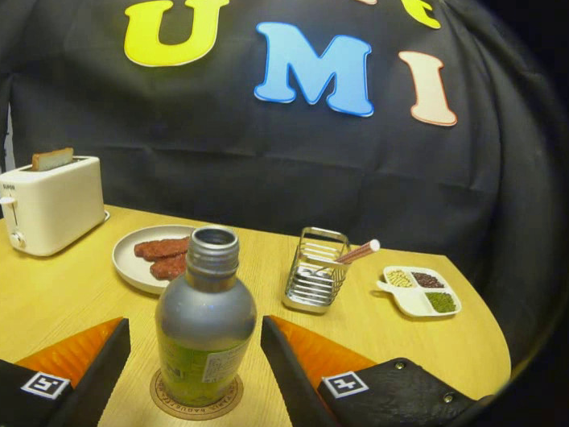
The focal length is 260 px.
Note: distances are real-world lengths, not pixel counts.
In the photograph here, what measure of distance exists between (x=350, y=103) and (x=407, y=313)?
558 mm

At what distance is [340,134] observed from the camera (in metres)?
0.650

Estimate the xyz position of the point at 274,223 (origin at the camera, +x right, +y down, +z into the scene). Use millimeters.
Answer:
(-26, 32, 730)

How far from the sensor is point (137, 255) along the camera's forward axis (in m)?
0.379

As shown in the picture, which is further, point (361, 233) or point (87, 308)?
point (361, 233)

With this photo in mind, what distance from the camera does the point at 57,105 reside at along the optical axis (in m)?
0.550

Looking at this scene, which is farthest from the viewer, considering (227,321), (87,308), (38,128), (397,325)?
(38,128)

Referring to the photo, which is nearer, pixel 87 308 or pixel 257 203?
pixel 87 308

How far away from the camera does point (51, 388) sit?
0.040 meters

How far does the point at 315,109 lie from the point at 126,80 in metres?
0.530

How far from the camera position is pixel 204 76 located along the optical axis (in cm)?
58.4

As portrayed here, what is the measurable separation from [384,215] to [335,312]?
1.425 feet

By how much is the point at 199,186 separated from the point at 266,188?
0.605 ft

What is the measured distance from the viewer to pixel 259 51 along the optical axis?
1.869 ft

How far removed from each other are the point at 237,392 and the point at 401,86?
0.813m

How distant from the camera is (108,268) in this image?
33.6 cm

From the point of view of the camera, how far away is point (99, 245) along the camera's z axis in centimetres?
38.9

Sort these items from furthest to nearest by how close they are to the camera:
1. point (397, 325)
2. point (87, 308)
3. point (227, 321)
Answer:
point (397, 325) > point (87, 308) > point (227, 321)

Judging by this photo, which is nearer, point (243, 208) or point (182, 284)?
point (182, 284)

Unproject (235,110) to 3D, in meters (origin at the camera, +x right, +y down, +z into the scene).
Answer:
(-0.109, -0.302, 0.622)

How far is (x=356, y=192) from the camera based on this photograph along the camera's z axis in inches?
27.48

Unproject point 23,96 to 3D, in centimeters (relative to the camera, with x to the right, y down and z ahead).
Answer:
(-88.2, -52.9, 50.3)

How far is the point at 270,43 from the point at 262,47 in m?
0.027
